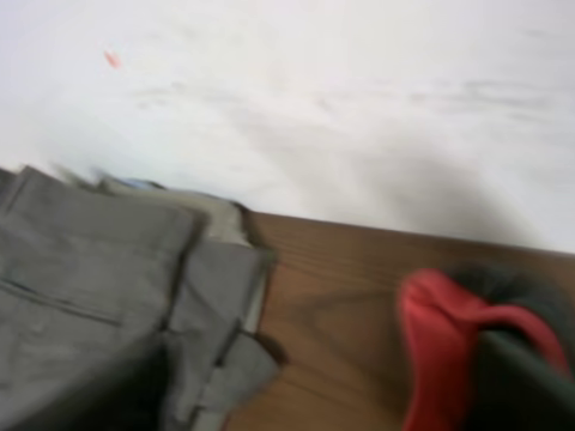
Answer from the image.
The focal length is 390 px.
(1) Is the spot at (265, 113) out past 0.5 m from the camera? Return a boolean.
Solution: False
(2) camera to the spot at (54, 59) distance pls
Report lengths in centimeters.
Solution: 35.0 cm
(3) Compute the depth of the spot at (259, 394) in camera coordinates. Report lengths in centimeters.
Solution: 28.8 cm
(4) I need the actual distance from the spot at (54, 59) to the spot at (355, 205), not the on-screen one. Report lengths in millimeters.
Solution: 287 mm
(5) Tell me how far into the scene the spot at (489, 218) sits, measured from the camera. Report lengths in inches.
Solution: 12.0 in
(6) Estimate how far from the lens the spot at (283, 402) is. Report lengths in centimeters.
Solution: 28.0 cm
